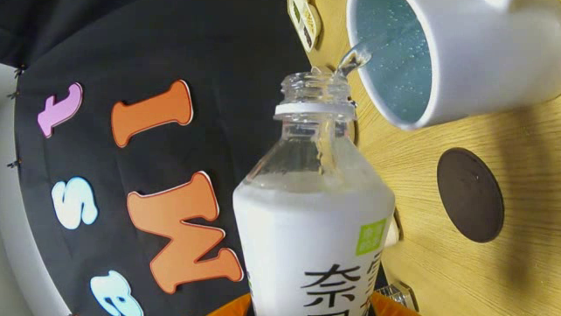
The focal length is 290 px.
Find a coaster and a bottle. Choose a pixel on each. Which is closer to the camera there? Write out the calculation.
Coaster: at (469, 193), depth ≈ 22.2 cm
Bottle: at (314, 258), depth ≈ 8.6 cm
Comparison: 8.6 < 22.2
Answer: bottle
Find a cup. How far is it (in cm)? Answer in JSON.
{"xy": [469, 44], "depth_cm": 6.4}
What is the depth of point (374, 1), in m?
0.09
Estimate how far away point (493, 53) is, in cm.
6.6
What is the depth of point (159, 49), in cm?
77.1
